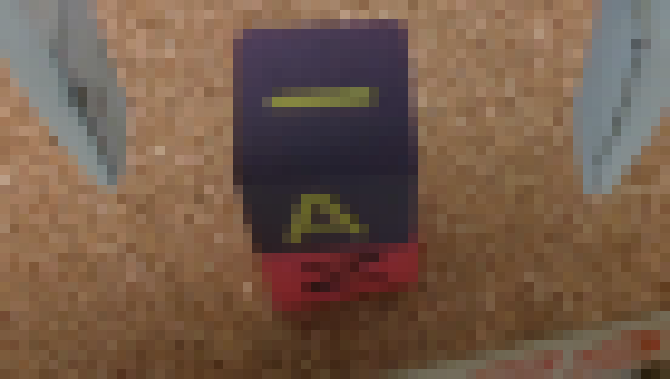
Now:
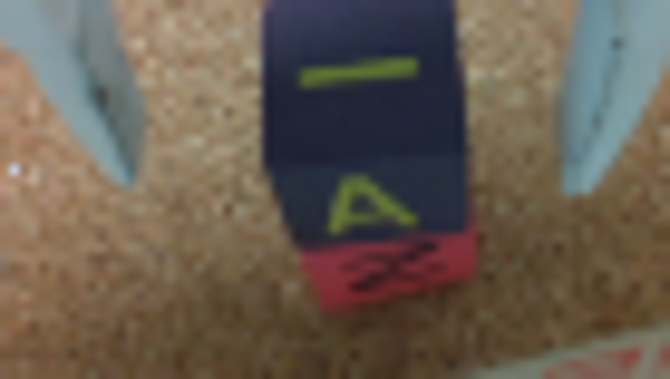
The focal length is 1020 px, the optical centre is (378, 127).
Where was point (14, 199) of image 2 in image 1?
out of view
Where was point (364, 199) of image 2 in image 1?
[321, 210]
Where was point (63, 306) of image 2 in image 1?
[32, 298]
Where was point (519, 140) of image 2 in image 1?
[458, 162]
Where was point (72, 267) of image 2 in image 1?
[42, 263]
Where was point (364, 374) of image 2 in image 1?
[312, 368]
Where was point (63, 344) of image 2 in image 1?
[31, 335]
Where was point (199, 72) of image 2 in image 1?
[165, 87]
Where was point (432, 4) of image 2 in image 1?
[387, 41]
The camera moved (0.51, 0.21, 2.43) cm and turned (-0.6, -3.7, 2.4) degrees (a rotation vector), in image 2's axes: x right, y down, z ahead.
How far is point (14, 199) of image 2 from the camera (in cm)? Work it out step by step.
Same point in image 1: out of view, so can't triangulate
Depth by eye: about 25.2 cm
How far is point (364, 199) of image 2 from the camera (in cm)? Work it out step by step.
Same point in image 1: (321, 210)
Lens distortion: small
Corrected for the turn = (321, 210) rotated by (0.6, 3.7, -2.4) degrees = (390, 200)
Disparity in x = 390 - 364 = 26 px
Pixels from centre = 390 - 378 = 12 px
Depth = (focal length * move right - pixels from centre * move ahead) / disparity = (1020 * 0.51 - 12 * 2.43) / 26 = (520.2 - 29.16) / 26 = 491.04 / 26 = 18.9 cm
